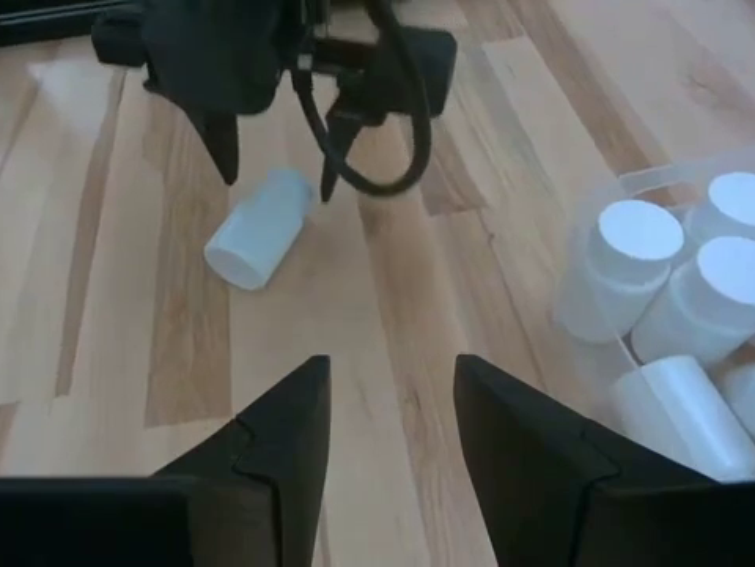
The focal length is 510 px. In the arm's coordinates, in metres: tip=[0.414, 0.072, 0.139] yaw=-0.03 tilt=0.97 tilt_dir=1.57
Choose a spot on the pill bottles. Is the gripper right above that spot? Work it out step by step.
Pill bottles: at (699, 307)
Where the gripper would land: (385, 517)
Error right in the image ≈ 0.136 m
Error up in the image ≈ 0.069 m
Image right, in the arm's axes = (cos(yaw), sin(yaw)) = (cos(-0.03), sin(-0.03)) = (1.000, -0.030)
Image up, in the arm's axes = (-sin(yaw), cos(yaw)) = (0.030, 1.000)
Move = error right · image right + error up · image up = 0.136 · (1.000, -0.030) + 0.069 · (0.030, 1.000) = (0.138, 0.065) m
New position = tip + move = (0.414, 0.072) + (0.138, 0.065) = (0.552, 0.137) m
Distance to move = √(0.138² + 0.065²) = 0.153 m
Lined up (within 0.02 m)? 0.153 ≥ 0.02, so no
